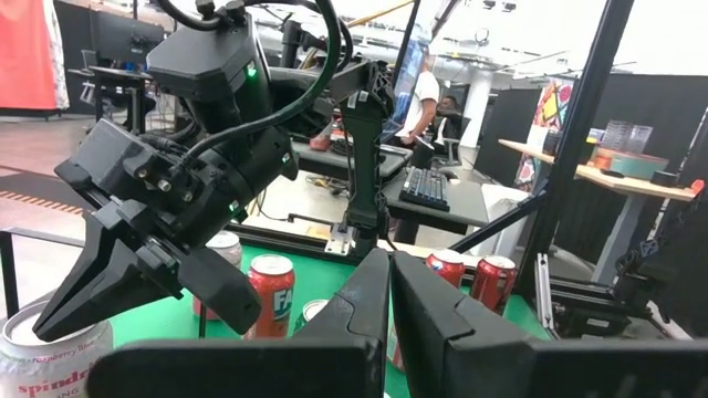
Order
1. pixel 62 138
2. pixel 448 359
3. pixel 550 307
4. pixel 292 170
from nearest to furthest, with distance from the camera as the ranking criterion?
pixel 448 359
pixel 292 170
pixel 550 307
pixel 62 138

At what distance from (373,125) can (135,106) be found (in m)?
4.185

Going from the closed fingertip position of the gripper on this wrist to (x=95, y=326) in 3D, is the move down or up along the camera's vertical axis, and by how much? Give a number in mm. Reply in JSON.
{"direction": "down", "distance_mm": 71}

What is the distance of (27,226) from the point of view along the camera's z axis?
7.507 ft

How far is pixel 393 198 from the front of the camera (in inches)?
42.90

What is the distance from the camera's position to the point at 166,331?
495 millimetres

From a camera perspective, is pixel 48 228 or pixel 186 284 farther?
pixel 48 228

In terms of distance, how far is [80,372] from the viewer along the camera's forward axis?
255 mm

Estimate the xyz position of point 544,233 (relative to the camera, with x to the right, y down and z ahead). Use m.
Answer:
(0.386, 0.065, 0.735)

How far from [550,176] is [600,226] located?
3.004 metres

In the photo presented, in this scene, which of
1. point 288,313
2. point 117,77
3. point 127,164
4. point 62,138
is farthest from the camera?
point 62,138

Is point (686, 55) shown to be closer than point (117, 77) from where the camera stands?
Yes

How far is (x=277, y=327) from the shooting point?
1.572ft

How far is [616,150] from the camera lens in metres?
2.463

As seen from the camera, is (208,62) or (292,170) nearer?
(208,62)

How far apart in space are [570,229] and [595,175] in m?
1.597

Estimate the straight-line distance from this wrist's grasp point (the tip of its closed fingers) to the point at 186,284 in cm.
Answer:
15.0

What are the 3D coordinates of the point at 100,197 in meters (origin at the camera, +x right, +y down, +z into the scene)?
(-0.195, -0.004, 0.269)

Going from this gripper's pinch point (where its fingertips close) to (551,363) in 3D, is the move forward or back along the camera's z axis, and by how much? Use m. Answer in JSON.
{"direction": "back", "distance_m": 0.075}

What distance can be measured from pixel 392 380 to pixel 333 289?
22.7cm

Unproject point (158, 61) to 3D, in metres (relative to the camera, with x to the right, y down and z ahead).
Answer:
(-0.121, -0.086, 0.217)

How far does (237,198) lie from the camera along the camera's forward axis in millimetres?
271

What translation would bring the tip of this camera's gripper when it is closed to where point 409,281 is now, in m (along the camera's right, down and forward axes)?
(0.002, -0.001, -0.027)

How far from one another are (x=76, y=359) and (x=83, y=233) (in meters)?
2.602

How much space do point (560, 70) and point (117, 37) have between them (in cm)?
522.2

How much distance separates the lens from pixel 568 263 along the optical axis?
3292 mm

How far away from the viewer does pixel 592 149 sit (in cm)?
243.8
